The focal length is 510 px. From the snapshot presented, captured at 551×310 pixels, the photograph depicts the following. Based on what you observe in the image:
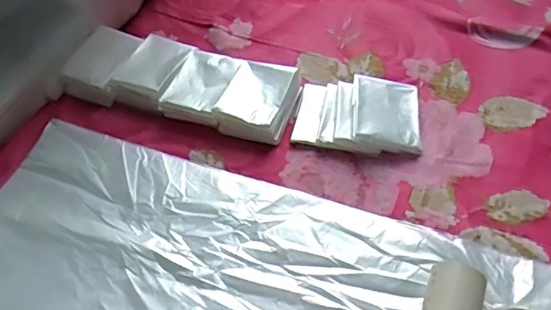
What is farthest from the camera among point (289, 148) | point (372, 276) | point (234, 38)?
point (234, 38)

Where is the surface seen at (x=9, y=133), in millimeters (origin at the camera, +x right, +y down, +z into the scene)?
(-280, -23, 532)

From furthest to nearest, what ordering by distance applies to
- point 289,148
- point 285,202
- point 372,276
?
point 289,148 → point 285,202 → point 372,276

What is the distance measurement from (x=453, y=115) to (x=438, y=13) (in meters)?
0.165

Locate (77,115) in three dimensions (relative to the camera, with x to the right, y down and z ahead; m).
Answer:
(-0.222, -0.045, 0.567)

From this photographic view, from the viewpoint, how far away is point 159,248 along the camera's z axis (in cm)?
43.3

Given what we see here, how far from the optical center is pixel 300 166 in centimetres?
48.6

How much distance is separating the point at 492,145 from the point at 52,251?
0.410 meters

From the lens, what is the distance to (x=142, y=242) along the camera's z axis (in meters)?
0.442

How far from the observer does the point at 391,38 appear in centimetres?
58.5

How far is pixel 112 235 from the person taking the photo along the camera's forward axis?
1.471 ft

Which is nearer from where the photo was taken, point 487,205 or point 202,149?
point 487,205

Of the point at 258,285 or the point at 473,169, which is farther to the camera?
the point at 473,169

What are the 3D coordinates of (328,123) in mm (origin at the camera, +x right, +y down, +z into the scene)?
(52, -30, 494)

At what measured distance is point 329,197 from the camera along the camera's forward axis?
455 mm

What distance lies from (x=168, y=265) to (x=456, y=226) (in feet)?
0.804

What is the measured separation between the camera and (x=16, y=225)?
46.5cm

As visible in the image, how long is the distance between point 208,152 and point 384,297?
220mm

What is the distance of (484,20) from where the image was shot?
23.01 inches

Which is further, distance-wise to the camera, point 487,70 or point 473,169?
point 487,70

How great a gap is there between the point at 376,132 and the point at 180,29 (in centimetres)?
29.6

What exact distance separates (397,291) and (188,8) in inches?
17.62

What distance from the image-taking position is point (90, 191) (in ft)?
1.592
